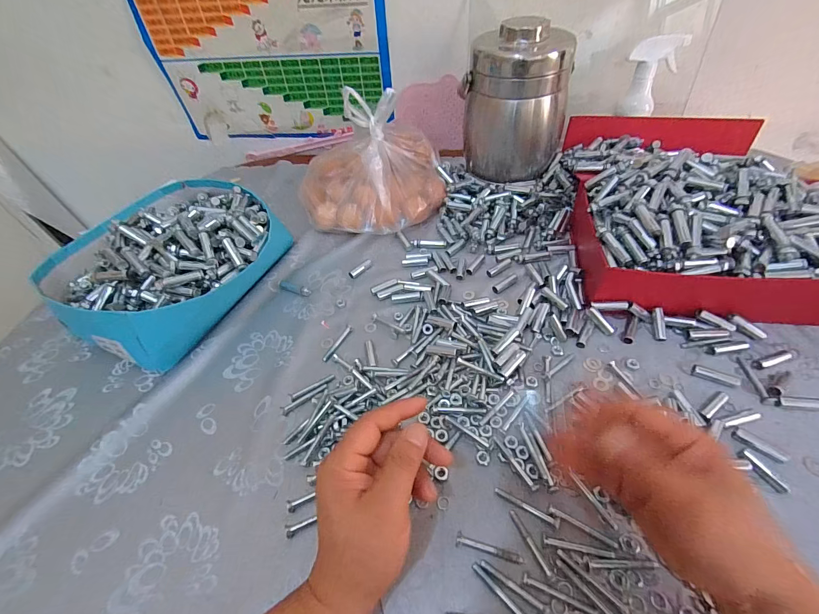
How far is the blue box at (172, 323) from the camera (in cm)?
51.1
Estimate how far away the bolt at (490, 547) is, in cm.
29.7
